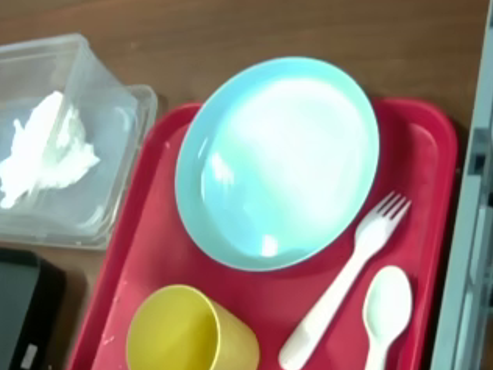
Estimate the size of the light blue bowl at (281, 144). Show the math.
True size ≈ 18.7 cm
Opposite edges: (226, 265), (327, 64)
Size in pixels = √((327 − 226)² + (265 − 64)²) = 225 px
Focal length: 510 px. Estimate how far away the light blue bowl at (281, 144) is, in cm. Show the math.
Distance from the camera = focal length × true size ÷ size in pixels = 510 × 18.7 ÷ 225 = 42.4 cm
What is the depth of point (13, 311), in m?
0.536
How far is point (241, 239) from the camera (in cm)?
43.3
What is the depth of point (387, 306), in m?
0.356
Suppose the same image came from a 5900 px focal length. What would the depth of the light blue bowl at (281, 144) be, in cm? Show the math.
Distance from the camera = focal length × true size ÷ size in pixels = 5900 × 18.7 ÷ 225 = 490.4 cm
